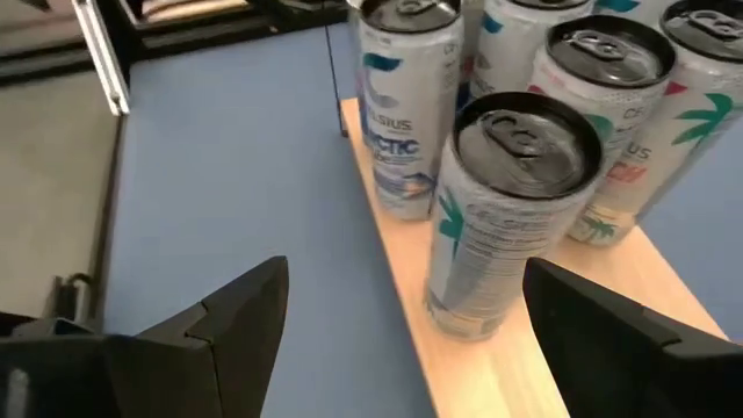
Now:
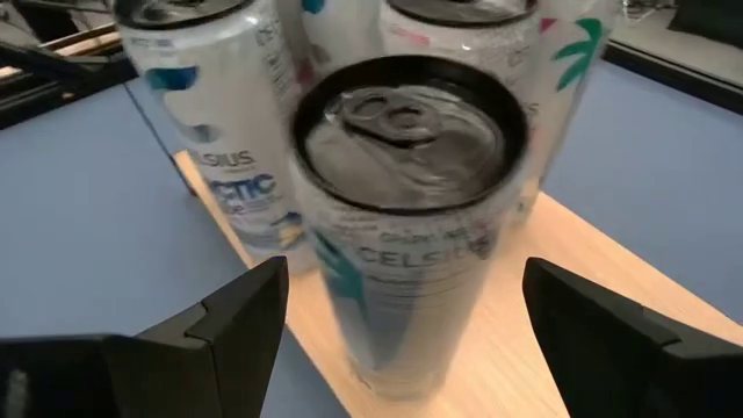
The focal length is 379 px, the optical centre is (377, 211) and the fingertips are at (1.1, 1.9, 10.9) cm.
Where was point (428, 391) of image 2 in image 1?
[475, 335]
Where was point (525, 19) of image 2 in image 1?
[645, 87]
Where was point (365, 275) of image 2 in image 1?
[465, 222]
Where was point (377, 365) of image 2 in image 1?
[447, 297]
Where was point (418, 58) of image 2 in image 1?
[549, 100]
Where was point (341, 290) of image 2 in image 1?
[446, 230]
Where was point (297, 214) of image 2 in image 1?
[425, 175]
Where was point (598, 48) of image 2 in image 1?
[724, 119]
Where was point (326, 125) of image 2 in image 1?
[474, 127]
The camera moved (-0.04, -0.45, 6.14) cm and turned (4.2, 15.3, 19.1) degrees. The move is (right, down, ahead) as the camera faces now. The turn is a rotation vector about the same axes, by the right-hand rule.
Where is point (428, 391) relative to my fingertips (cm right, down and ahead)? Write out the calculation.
Same point in image 1: (475, 335)
Lens distortion: small
Without the rotation = (475, 335) rotated by (-4.2, -15.3, -19.1) degrees = (413, 338)
Shift in y = 338 - 391 = -53 px
Pixels from centre = 338 - 211 = 127 px
Depth = (focal length * move down - pixels from centre * move ahead) / shift = (379 * (-0.45) - 127 * 6.14) / (-53) = (-170.55 - 779.78) / (-53) = -950.33 / (-53) = 17.9 cm
Right of the camera = (x - centre x) * depth / focal length = (428 - 377) * 17.9 / 379 = 2.4 cm
Down from the camera = (y - centre y) * depth / focal length = (391 - 211) * 17.9 / 379 = 8.5 cm
Offset = (right, down, depth) - fingertips = (2.4, 8.5, 17.9) - (1.1, 1.9, 10.9) = (1.3, 6.6, 7.0) cm
Between the fingers? no
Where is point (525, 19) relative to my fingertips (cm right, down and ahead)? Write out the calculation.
Same point in image 1: (645, 87)
Lens distortion: small
Without the rotation = (645, 87) rotated by (-4.2, -15.3, -19.1) degrees = (471, 76)
Shift in y = 76 - 19 = 57 px
Pixels from centre = 76 - 211 = -135 px
Depth = (focal length * move down - pixels from centre * move ahead) / shift = (379 * (-0.45) - (-135) * 6.14) / 57 = (-170.55 - (-828.9)) / 57 = 658.35 / 57 = 11.6 cm
Right of the camera = (x - centre x) * depth / focal length = (525 - 377) * 11.6 / 379 = 4.5 cm
Down from the camera = (y - centre y) * depth / focal length = (19 - 211) * 11.6 / 379 = -5.9 cm
Offset = (right, down, depth) - fingertips = (4.5, -5.9, 11.6) - (1.1, 1.9, 10.9) = (3.4, -7.8, 0.7) cm
Between the fingers? no
